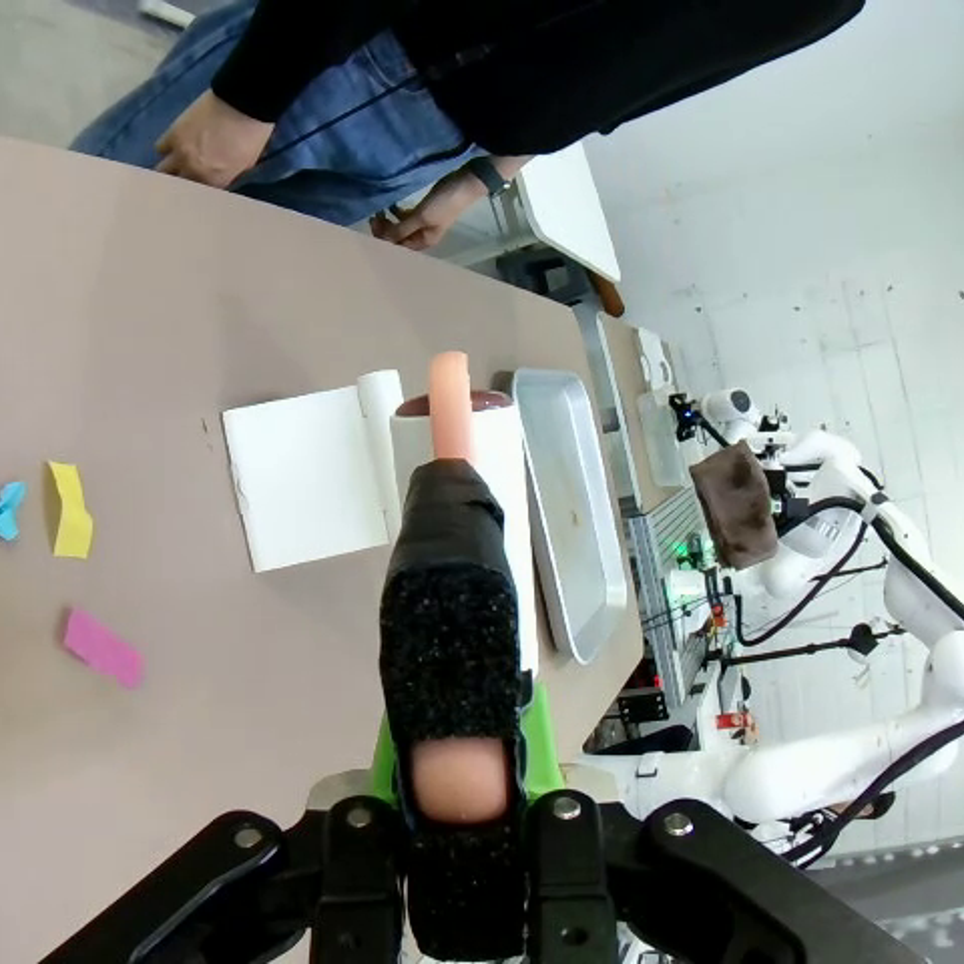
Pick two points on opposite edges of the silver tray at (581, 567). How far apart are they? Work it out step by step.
Physical span ≈ 36.2 cm
Edge pixels: (539, 370), (599, 651)
Apparent span = √((599 - 539)² + (651 - 370)²) = 287 px
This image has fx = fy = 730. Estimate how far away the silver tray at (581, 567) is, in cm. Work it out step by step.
Distance from the camera = focal length × physical span / apparent span = 730 × 36.2 / 287 = 92.1 cm
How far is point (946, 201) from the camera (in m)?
2.683
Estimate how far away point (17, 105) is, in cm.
117.6
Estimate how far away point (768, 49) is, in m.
0.518
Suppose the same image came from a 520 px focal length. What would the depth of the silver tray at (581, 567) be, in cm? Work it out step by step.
Distance from the camera = focal length × physical span / apparent span = 520 × 36.2 / 287 = 65.6 cm
